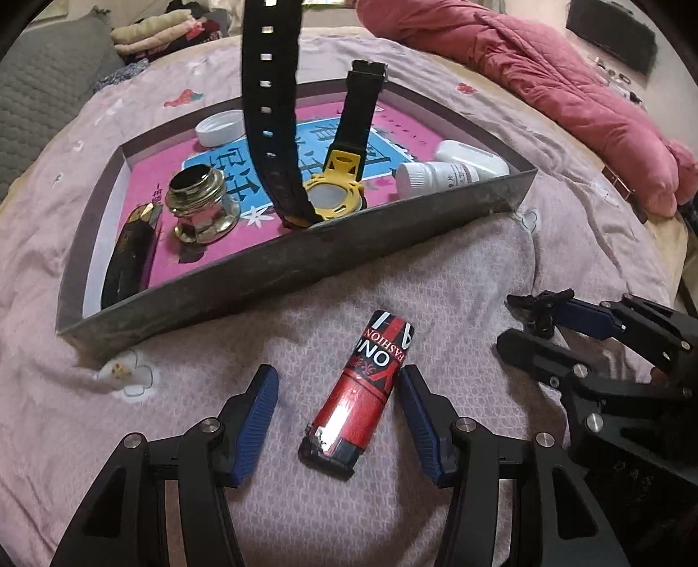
1. How far is pixel 247,349 from me, looking through this camera?
1. 19.1 centimetres 2. 11.9 centimetres 3. 30.6 centimetres
2
2. How far is pixel 394,532 from me, looking through this camera?
1. 39.0 centimetres 2. 22.4 centimetres 3. 7.4 centimetres 4. 12.9 centimetres
3
3. How far is pixel 411,319 from me, looking through this camera?
1. 7.2 centimetres 2. 3.8 centimetres 3. 13.8 centimetres
3
4. How far is pixel 337,102 from me, looking through this camera?
1. 40.0 centimetres 2. 27.1 centimetres
2
5. How far is pixel 141,102 from me, looking through this camera?
1. 22.2 centimetres 2. 33.2 centimetres
2
6. How far is pixel 336,428 from me, looking through this camera?
1. 5.0 centimetres 2. 17.8 centimetres 3. 9.4 centimetres 4. 2.7 centimetres
3
